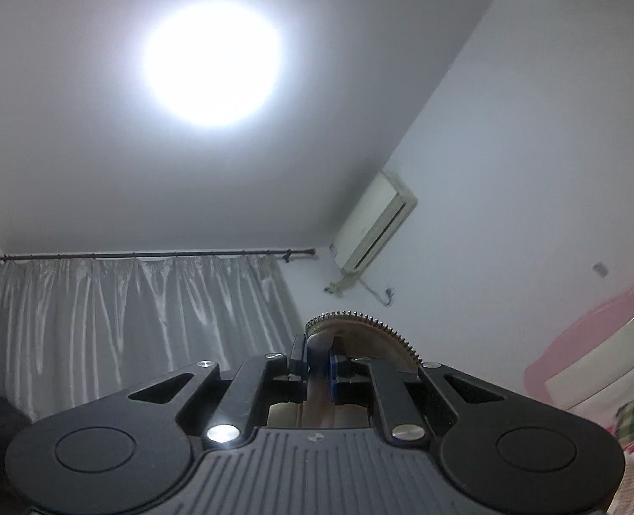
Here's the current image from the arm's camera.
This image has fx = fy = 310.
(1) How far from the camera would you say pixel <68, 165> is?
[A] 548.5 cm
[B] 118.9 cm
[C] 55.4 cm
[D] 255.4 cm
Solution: B
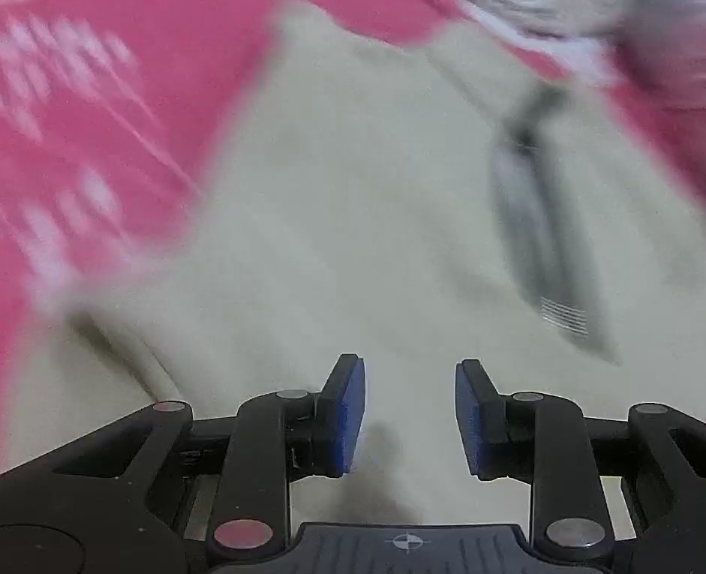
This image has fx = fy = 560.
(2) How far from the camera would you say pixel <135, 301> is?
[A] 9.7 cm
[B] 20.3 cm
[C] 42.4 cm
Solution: B
